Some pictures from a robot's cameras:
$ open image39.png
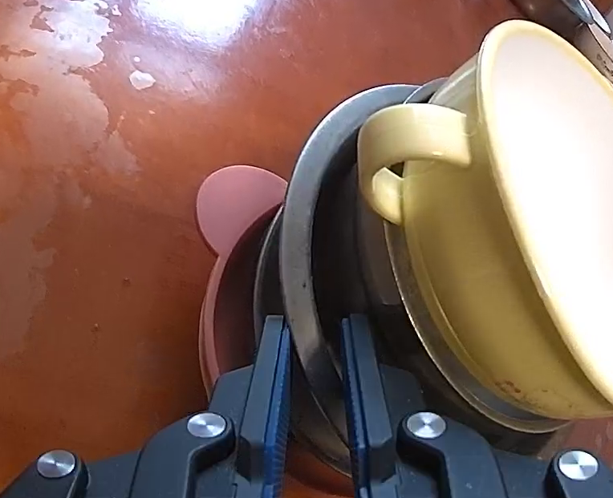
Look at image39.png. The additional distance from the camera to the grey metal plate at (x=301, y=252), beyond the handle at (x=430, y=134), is 3.2 centimetres.
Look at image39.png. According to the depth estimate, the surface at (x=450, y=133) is 9.1 centimetres from the camera.
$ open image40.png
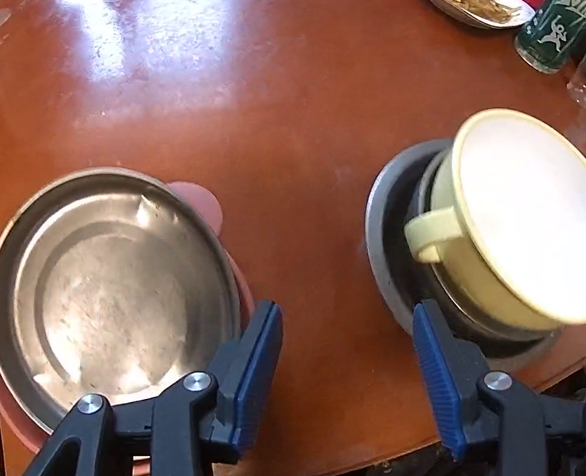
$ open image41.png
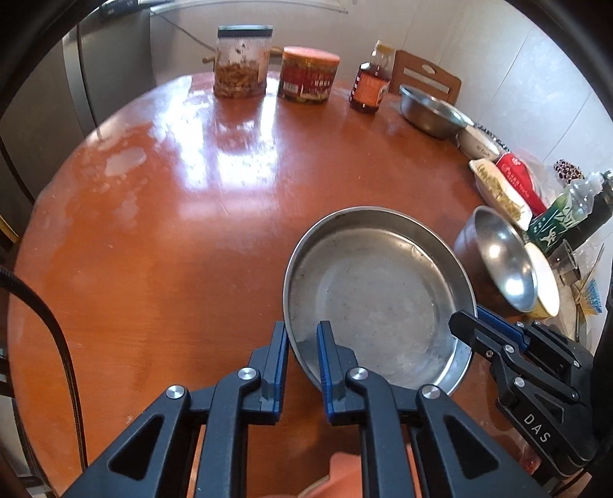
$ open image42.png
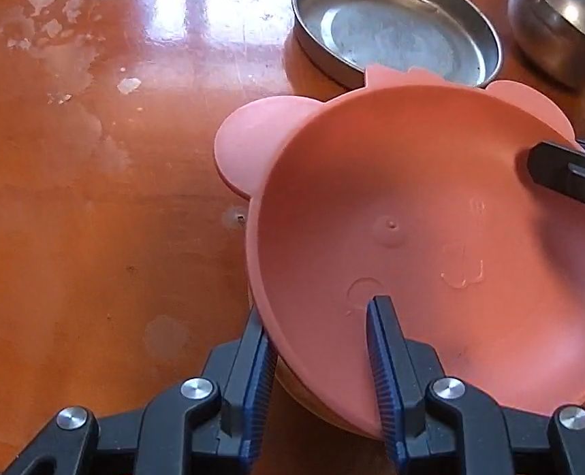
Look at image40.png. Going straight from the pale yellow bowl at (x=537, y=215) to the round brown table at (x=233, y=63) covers 25.3 centimetres.
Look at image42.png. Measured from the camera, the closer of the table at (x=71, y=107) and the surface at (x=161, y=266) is the surface at (x=161, y=266).
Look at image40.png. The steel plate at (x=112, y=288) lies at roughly 17.5 centimetres from the camera.
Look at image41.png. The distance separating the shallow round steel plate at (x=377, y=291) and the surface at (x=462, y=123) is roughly 48.4 centimetres.
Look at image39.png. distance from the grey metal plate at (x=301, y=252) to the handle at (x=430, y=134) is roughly 4.7 centimetres
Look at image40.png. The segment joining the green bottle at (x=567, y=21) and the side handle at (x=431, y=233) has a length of 36.5 centimetres.
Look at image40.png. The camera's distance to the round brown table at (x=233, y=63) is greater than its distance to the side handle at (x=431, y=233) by 14.6 centimetres.
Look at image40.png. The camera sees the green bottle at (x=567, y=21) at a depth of 27.2 centimetres.
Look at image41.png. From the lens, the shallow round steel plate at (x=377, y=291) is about 15.3 centimetres away.
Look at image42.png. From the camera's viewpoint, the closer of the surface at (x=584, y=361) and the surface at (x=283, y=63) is the surface at (x=584, y=361).
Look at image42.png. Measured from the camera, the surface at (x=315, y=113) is 13.8 centimetres away.
